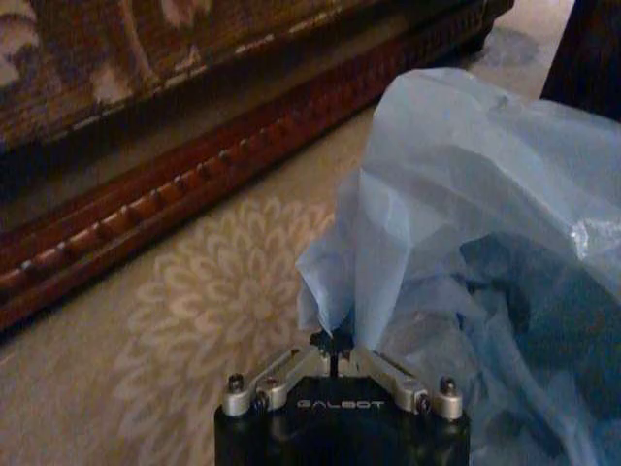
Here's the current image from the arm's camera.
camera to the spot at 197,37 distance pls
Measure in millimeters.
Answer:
362mm
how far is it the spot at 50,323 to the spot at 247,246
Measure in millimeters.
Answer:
325mm
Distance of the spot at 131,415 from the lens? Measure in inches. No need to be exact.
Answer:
17in
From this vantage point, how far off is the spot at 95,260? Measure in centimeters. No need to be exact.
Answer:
45cm
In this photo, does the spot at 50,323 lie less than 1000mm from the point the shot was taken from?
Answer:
yes
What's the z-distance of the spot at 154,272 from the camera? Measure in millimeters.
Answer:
563mm
